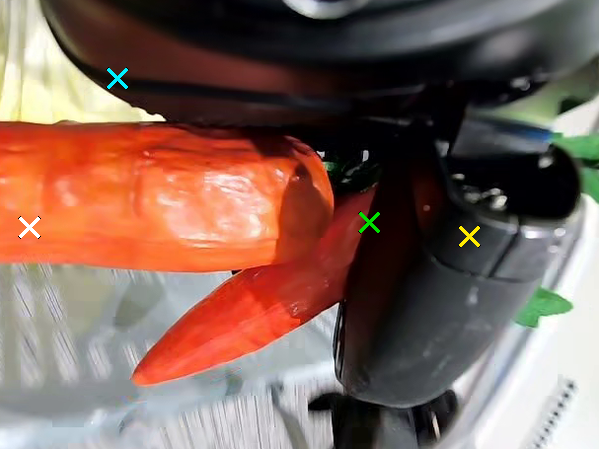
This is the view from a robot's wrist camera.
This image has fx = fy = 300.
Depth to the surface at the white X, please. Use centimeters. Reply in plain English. 7.8 cm from the camera.
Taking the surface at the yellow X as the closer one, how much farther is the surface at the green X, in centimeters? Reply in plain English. 2.4 cm, approximately.
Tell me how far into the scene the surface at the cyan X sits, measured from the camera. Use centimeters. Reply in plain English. I'd say 6.5 cm.
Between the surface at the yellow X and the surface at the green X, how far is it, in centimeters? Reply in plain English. Looks like 2.7 cm.
